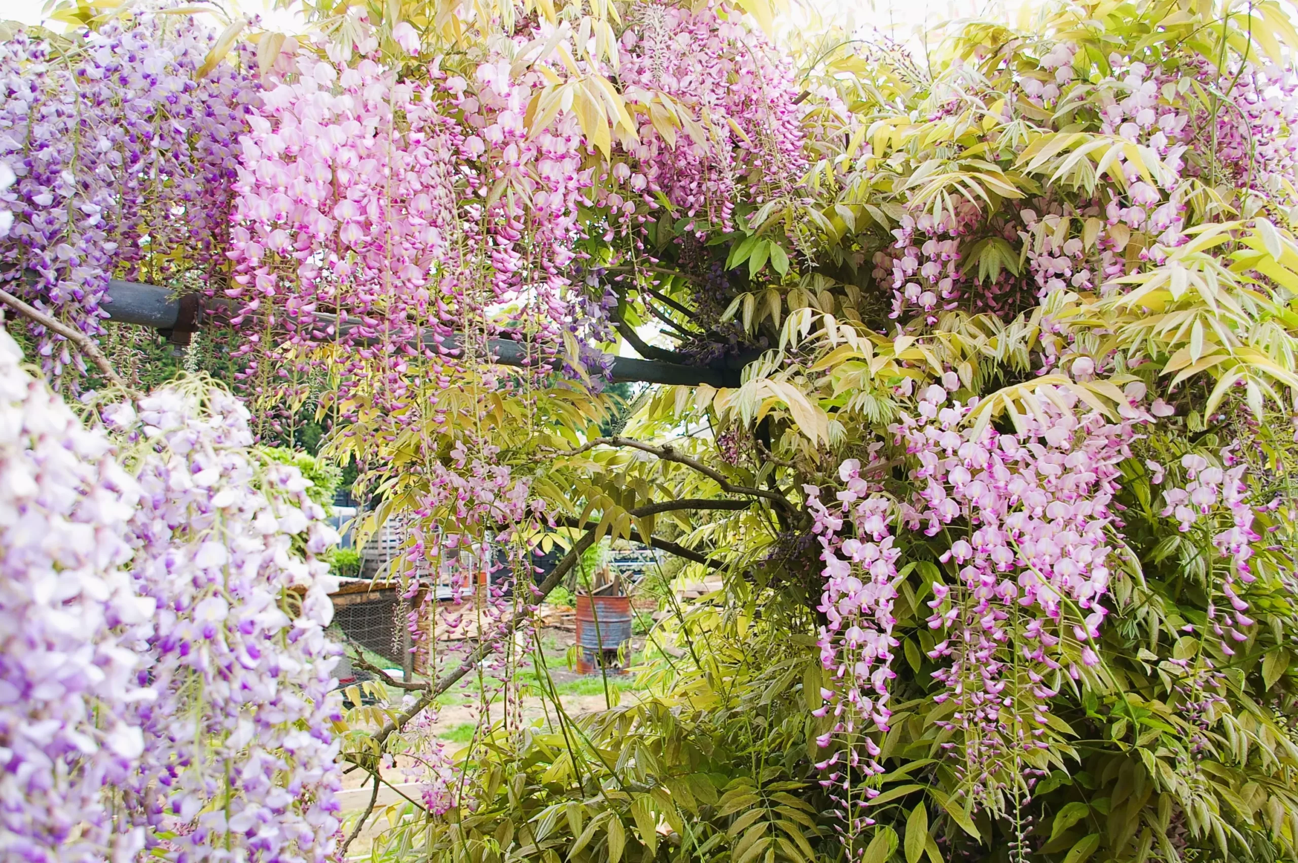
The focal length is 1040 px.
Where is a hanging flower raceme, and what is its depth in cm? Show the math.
Location: (1015, 557)
Edge pixels: (992, 802), (1042, 390)
Span in pixels = √((1042 − 992)² + (802 − 390)²) = 415 px
Actual span ≈ 52.7 cm
Distance from the camera = focal length × actual span ÷ span in pixels = 1040 × 52.7 ÷ 415 = 132.1 cm
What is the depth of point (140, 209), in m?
1.23
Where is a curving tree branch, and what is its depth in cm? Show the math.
Location: (688, 462)
Edge pixels: (559, 452), (792, 504)
Span in pixels = √((792 − 559)² + (504 − 452)²) = 239 px
Actual span ≈ 39.9 cm
Distance from the camera = focal length × actual span ÷ span in pixels = 1040 × 39.9 ÷ 239 = 173.6 cm
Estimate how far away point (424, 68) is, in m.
1.32
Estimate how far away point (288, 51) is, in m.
1.23
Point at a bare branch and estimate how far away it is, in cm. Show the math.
Location: (523, 613)
Edge pixels: (375, 734), (747, 501)
Span in pixels = √((747 − 375)² + (734 − 501)²) = 439 px
Actual span ≈ 63.5 cm
Distance from the camera = focal length × actual span ÷ span in pixels = 1040 × 63.5 ÷ 439 = 150.4 cm
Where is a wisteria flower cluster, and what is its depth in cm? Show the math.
Location: (228, 636)
Edge pixels: (197, 379), (256, 858)
Span in pixels = √((256 − 197)² + (858 − 379)²) = 483 px
Actual span ≈ 39.0 cm
Distance from the camera = focal length × actual span ÷ span in pixels = 1040 × 39.0 ÷ 483 = 84.0 cm
